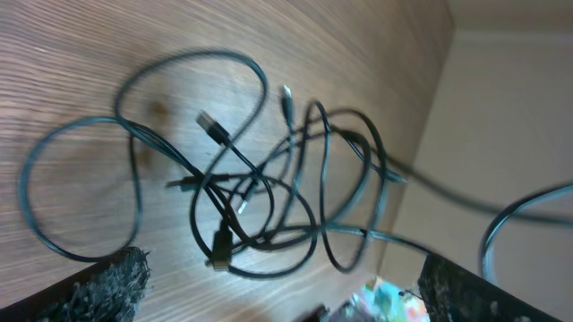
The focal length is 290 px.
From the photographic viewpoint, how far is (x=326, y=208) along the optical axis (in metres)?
0.50

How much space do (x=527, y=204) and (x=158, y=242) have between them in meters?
0.86

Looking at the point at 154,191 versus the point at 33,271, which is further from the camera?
the point at 154,191

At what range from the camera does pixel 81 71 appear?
0.577 ft

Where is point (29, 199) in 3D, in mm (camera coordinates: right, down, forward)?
(-156, 23, 175)

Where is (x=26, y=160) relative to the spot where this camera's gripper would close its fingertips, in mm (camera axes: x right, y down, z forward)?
(-151, -35, 73)

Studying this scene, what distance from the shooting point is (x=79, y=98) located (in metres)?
0.18

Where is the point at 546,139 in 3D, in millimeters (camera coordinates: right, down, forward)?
(633, -56, 701)

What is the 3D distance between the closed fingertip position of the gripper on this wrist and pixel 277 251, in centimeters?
33.4

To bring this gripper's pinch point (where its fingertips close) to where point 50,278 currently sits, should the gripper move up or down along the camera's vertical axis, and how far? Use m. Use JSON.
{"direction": "down", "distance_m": 0.046}

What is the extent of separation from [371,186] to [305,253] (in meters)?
0.24

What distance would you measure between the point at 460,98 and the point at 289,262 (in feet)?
2.29

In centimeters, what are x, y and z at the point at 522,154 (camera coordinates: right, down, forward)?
(59.8, -1.9, 73.0)

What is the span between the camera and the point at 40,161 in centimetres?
17.3

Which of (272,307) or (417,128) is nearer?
(272,307)

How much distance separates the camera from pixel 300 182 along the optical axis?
16.07 inches

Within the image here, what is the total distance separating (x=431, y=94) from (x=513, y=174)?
0.29 m

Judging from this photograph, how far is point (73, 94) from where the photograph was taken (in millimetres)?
177

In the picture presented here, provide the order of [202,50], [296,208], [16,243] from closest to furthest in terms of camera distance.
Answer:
[16,243] → [202,50] → [296,208]

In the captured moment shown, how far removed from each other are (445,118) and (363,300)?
225.1cm

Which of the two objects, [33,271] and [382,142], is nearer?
[33,271]

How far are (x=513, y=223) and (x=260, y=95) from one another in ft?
2.59

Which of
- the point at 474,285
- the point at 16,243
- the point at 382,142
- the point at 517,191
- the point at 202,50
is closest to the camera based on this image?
the point at 474,285

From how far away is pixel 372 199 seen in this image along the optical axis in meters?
0.67

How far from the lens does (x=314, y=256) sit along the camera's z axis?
522 millimetres

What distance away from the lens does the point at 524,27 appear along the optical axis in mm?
714

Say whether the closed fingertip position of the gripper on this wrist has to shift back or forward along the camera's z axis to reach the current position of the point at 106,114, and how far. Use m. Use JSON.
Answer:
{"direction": "forward", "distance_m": 0.098}
